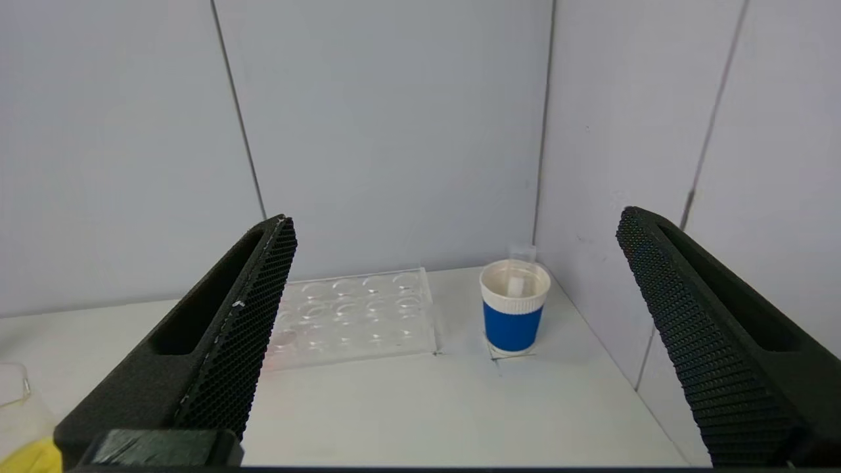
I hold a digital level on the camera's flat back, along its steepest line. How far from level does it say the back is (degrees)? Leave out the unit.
61
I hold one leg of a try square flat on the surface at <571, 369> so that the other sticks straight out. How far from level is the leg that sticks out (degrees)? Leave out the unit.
90
